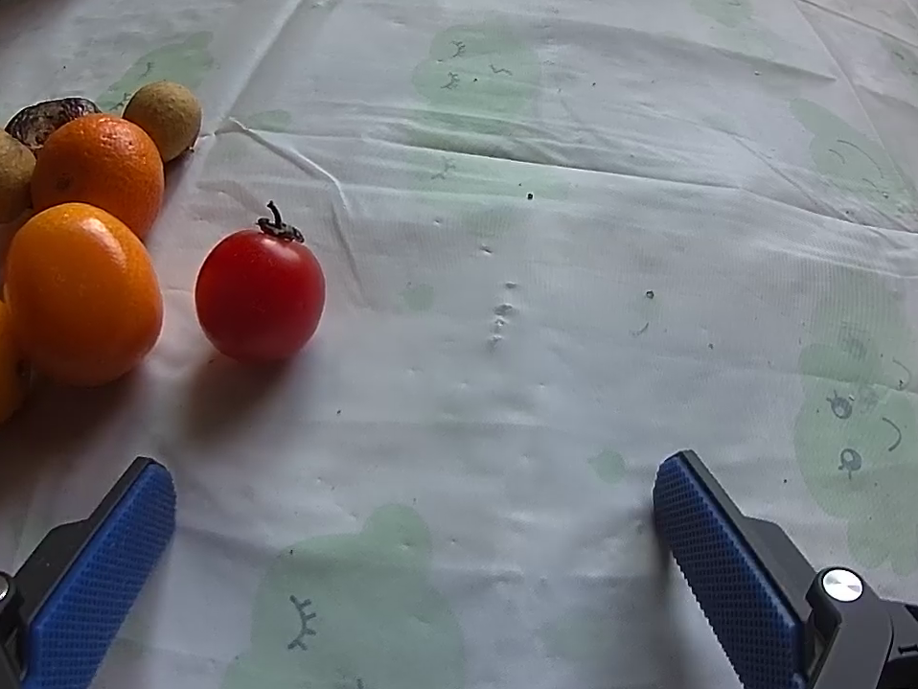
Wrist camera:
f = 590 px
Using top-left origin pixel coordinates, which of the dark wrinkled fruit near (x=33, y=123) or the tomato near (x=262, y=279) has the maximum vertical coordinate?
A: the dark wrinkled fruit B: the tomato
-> B
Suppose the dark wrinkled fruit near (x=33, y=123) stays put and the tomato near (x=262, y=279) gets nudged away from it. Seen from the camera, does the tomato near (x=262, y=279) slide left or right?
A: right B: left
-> A
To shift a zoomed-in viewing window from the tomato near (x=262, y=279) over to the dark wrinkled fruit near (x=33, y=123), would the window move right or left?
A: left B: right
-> A
